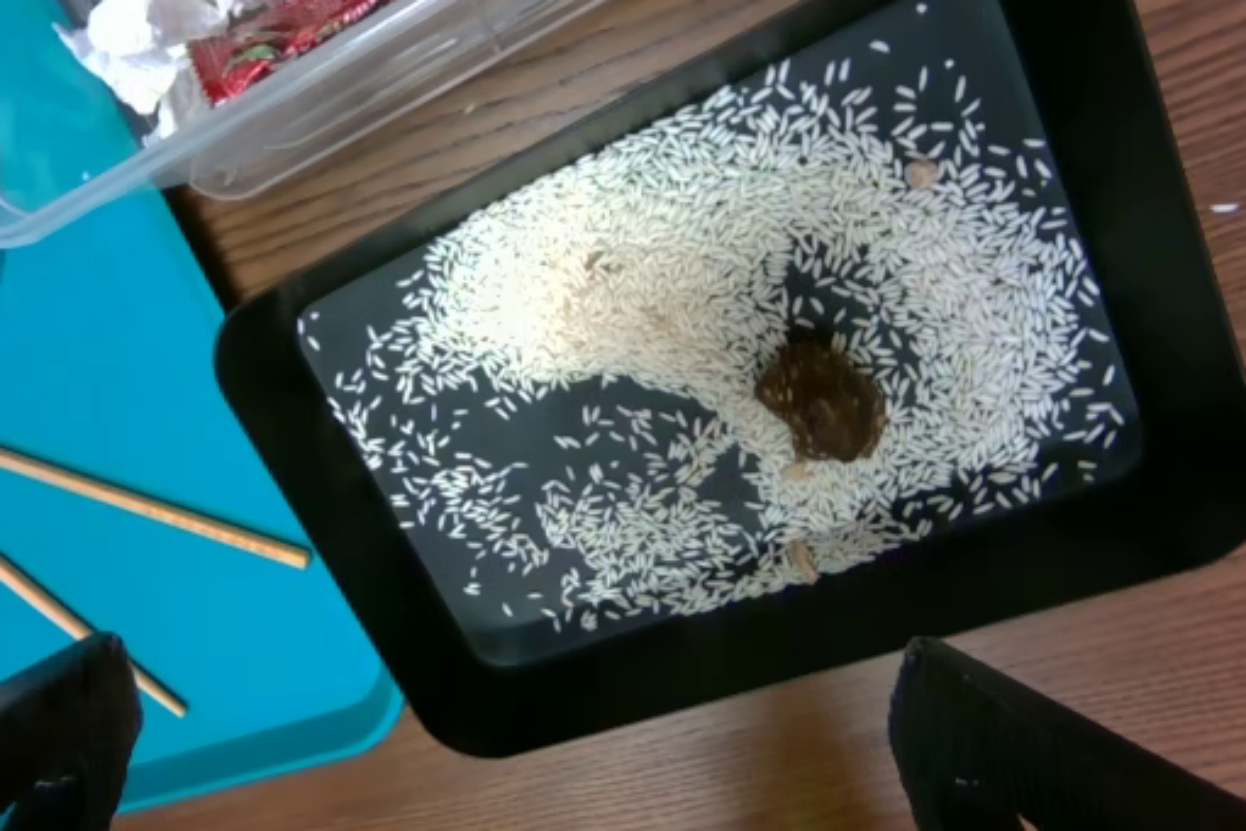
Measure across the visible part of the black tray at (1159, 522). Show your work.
Actual size ≈ 28.3 cm
Edge pixels: (288, 494), (1192, 216)
Apparent size = √((1192 − 288)² + (494 − 216)²) = 946 px
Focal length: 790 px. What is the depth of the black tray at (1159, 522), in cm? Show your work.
Distance = focal length × actual size ÷ apparent size = 790 × 28.3 ÷ 946 = 23.6 cm
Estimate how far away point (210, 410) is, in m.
0.312
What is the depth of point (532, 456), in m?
0.291
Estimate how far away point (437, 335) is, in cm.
28.3
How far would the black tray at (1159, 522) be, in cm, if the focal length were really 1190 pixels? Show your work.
Distance = focal length × actual size ÷ apparent size = 1190 × 28.3 ÷ 946 = 35.6 cm
